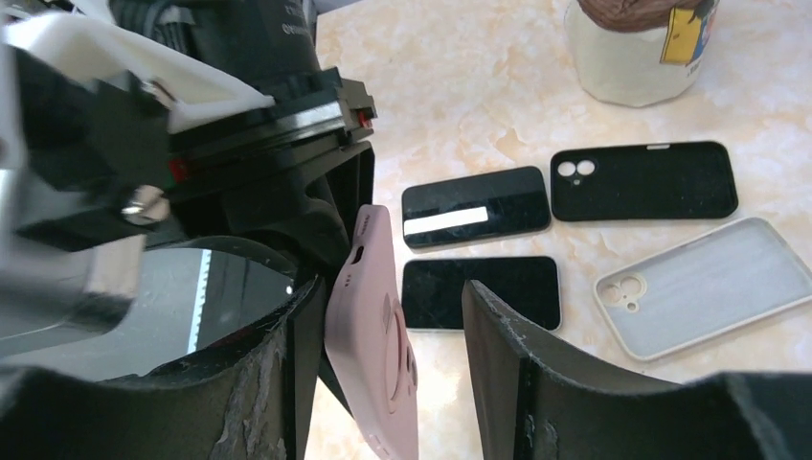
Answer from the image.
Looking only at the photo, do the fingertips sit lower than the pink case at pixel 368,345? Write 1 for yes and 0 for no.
0.
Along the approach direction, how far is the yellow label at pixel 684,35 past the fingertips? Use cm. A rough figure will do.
About 27 centimeters along the axis.
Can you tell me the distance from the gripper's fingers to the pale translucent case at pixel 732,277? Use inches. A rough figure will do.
About 13 inches.
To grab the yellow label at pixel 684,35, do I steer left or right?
Right, that's it.
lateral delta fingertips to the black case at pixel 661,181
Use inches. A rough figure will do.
From here, 9 inches right.
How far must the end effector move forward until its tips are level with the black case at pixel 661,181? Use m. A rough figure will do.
0.20 meters more.
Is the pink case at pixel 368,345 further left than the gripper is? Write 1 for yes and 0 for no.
1
